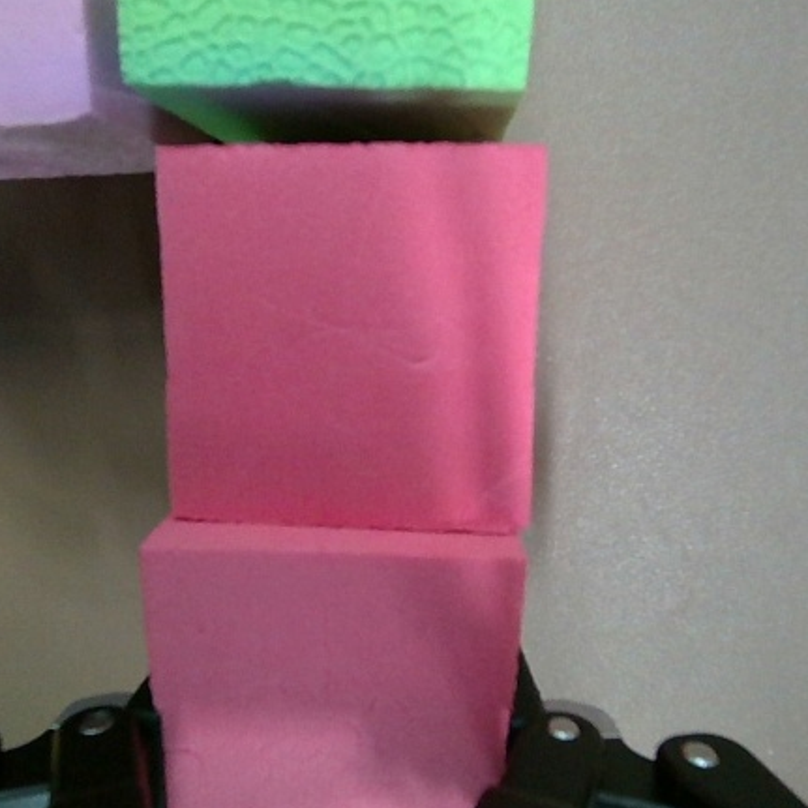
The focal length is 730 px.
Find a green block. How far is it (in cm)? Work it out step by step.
Position in the image: (327, 25)
Opposite edges: (120, 45), (529, 45)
Size in the image = 529 - 120 = 409 px
True size ≈ 5.9 cm
Depth = focal length · true size / size in the image = 730 · 5.9 / 409 = 10.5 cm
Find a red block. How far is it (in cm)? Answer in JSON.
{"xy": [330, 681], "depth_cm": 11.2}
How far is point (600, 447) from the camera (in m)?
0.172
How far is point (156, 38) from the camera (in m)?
0.105
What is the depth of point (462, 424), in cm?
10.8
